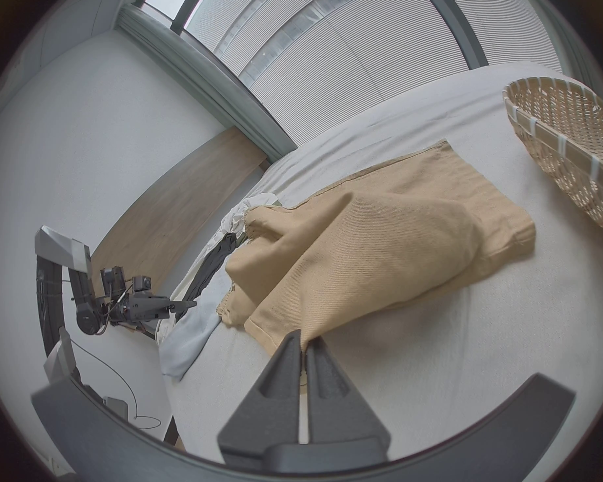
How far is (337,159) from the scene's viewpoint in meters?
0.459

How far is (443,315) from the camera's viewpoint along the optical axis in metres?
0.103

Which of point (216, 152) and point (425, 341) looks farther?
point (216, 152)

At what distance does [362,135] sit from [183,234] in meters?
0.974

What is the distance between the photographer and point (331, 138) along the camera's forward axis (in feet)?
2.414

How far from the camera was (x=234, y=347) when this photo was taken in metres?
0.240

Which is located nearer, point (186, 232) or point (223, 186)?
point (186, 232)

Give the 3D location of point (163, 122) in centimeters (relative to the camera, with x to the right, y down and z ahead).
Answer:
(-97.4, -84.6, 83.8)

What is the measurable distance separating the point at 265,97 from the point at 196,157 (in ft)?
2.209

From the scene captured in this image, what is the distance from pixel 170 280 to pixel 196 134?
3.412 feet

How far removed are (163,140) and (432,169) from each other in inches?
55.66

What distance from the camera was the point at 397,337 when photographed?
0.118 meters

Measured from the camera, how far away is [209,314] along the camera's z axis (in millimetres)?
340

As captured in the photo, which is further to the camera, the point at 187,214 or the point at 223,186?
the point at 223,186

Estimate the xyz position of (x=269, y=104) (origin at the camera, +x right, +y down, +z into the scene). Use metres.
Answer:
(-0.243, -1.034, 1.065)

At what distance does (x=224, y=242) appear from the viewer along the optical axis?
0.530 m

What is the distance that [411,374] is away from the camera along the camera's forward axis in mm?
91

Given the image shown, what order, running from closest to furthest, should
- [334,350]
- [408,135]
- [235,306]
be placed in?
[334,350]
[235,306]
[408,135]

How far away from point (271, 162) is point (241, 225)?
3.341 feet

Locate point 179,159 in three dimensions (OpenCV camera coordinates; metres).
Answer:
(-0.813, -0.550, 0.921)

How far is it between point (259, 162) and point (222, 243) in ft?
3.278

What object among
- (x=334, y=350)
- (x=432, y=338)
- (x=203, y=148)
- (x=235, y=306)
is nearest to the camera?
(x=432, y=338)

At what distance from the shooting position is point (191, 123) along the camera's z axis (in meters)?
0.990
